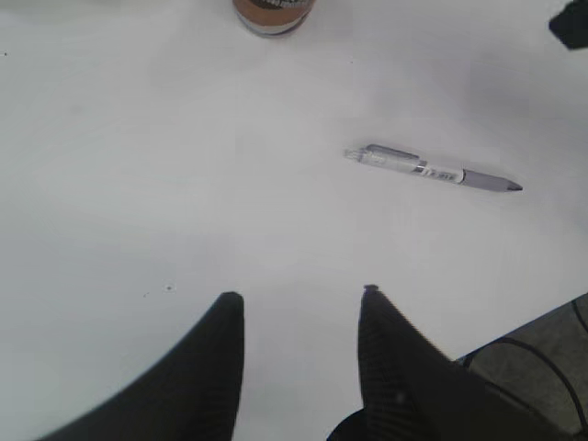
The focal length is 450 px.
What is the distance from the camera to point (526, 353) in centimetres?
118.1

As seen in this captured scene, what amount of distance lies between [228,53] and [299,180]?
10.2 centimetres

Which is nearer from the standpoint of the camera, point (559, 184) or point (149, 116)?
point (149, 116)

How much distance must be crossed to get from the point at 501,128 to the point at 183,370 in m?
0.357

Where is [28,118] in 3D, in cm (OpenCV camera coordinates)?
(-16.7, -5.4, 28.5)

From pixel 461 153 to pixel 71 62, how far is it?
0.946 feet

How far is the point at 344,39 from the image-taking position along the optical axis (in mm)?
342

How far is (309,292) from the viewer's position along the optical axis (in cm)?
32.0

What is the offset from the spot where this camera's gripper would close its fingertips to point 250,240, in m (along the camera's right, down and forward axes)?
(-0.033, -0.008, 0.192)

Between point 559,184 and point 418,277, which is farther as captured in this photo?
point 559,184

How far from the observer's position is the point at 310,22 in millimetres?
336

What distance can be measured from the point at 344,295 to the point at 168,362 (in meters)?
0.252

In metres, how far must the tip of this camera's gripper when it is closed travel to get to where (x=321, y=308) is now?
0.206

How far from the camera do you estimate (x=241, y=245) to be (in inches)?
12.25

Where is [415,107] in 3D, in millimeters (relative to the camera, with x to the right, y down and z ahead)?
(94, -77, 352)

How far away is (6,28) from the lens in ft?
0.939

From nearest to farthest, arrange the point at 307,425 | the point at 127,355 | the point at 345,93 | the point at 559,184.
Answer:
the point at 127,355 < the point at 307,425 < the point at 345,93 < the point at 559,184

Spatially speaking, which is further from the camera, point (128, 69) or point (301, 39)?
point (301, 39)

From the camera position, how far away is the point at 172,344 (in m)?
0.295

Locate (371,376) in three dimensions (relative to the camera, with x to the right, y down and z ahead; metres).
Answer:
(0.018, 0.039, 0.104)

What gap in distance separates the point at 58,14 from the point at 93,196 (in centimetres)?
12.0

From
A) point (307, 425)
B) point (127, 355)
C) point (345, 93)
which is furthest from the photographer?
point (345, 93)

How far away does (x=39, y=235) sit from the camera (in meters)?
0.282

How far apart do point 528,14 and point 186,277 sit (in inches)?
13.81

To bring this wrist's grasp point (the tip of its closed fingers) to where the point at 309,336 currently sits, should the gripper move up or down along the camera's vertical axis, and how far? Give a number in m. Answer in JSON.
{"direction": "down", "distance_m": 0.060}

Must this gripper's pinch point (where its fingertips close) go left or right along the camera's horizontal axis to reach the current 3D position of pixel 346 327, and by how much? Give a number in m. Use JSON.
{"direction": "right", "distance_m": 0.035}

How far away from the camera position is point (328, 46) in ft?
1.110
